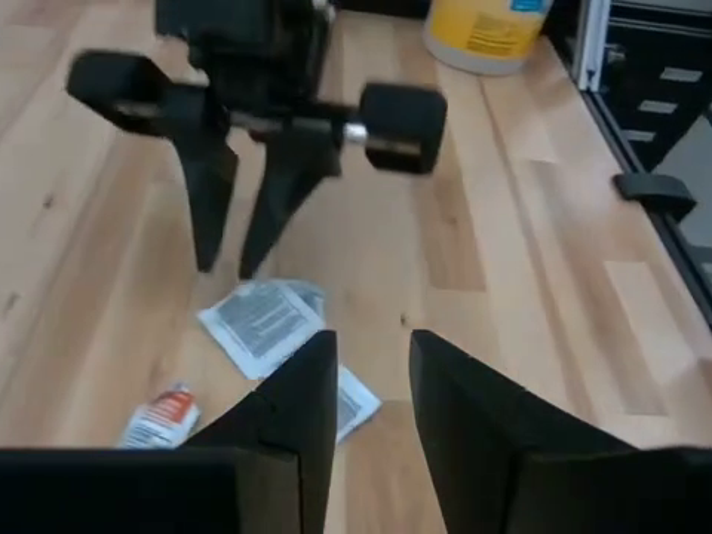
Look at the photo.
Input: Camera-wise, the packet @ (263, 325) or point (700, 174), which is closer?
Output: The packet @ (263, 325).
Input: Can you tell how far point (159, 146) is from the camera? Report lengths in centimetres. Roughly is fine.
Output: 34 cm.
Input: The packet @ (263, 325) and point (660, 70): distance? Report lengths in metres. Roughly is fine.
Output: 0.58 m.
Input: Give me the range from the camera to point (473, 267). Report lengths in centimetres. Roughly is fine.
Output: 31 cm.
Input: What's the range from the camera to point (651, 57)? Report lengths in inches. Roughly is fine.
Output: 22 in.
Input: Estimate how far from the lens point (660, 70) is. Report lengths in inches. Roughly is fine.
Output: 23 in.
